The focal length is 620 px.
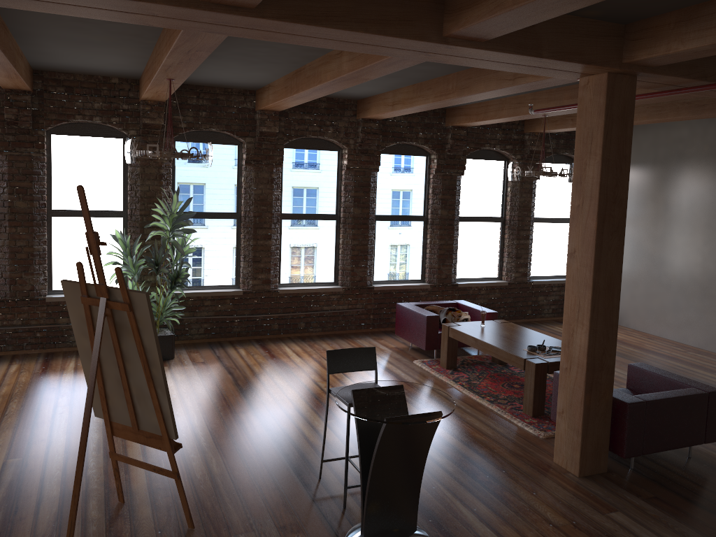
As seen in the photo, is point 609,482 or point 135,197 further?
point 135,197

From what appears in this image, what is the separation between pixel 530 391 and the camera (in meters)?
6.01

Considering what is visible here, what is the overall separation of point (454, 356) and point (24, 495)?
4753 millimetres

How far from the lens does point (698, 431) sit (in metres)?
5.10

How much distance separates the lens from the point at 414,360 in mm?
7801

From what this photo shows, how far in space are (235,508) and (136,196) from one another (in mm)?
4823

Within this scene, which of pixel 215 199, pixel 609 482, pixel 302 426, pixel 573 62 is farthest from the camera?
pixel 215 199

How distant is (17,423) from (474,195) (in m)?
7.09

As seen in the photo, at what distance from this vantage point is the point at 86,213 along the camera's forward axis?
339cm

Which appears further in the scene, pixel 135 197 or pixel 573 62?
pixel 135 197

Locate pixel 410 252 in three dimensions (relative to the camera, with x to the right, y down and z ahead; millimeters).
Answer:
(823, 190, 9651)

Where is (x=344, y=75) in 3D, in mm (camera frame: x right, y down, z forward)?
(-117, -1416, 5326)

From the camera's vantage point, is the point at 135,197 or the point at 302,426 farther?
the point at 135,197

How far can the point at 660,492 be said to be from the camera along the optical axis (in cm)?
461

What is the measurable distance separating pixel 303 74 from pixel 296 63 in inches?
6.5

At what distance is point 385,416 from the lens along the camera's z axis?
11.3 ft

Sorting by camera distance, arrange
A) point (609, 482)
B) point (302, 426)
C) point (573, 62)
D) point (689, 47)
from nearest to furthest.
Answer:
point (689, 47)
point (573, 62)
point (609, 482)
point (302, 426)

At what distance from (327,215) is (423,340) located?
2401 mm

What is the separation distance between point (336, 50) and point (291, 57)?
0.67 meters

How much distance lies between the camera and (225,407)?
598cm

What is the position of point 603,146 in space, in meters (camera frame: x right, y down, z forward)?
(1.81, -0.69, 4.56)

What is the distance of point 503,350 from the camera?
6.40 metres

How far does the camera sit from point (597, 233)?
4.62m
